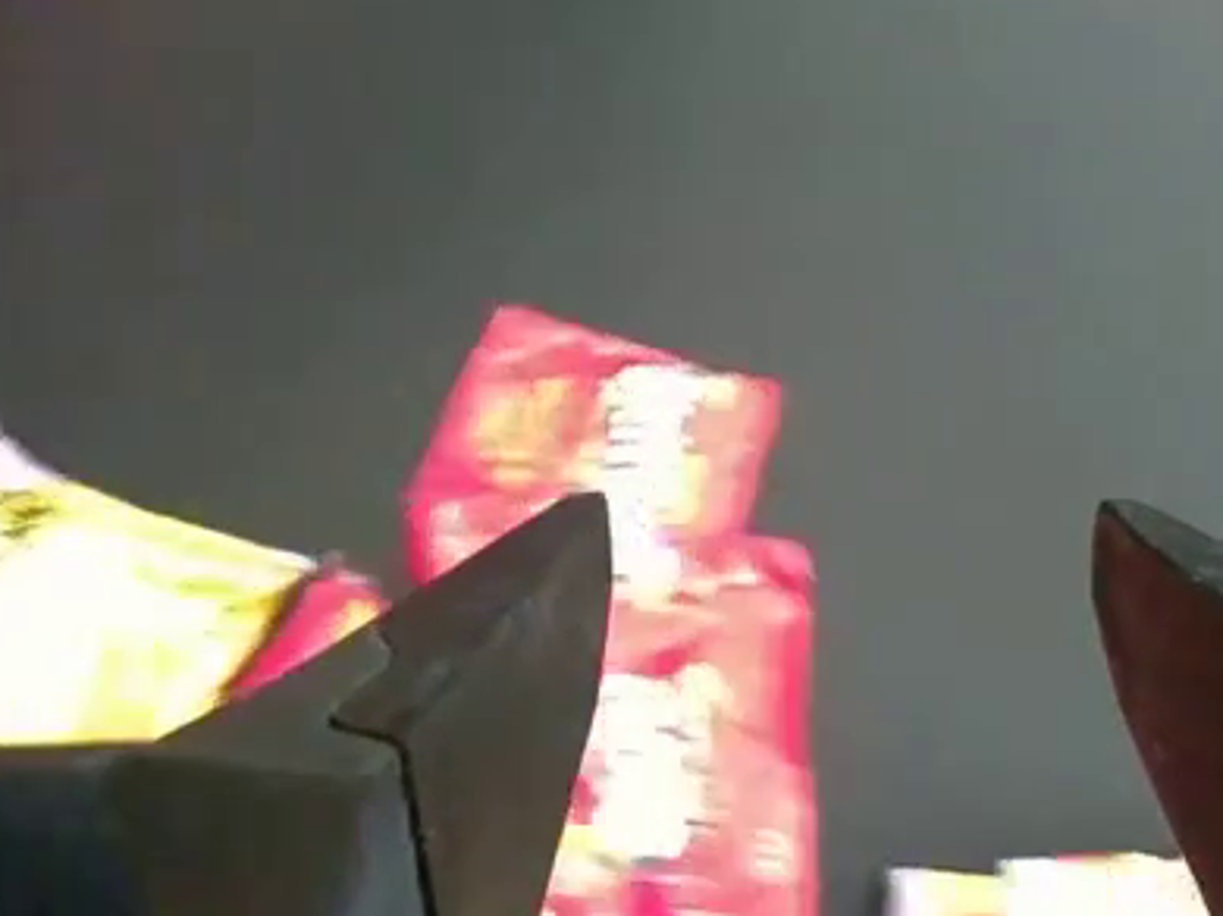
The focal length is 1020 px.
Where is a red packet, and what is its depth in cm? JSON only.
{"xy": [578, 412], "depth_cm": 24.8}
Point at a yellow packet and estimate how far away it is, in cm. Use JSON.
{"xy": [76, 613], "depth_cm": 20.0}
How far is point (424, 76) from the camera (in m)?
0.295
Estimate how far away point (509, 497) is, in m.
0.232
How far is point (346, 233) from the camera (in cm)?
26.6
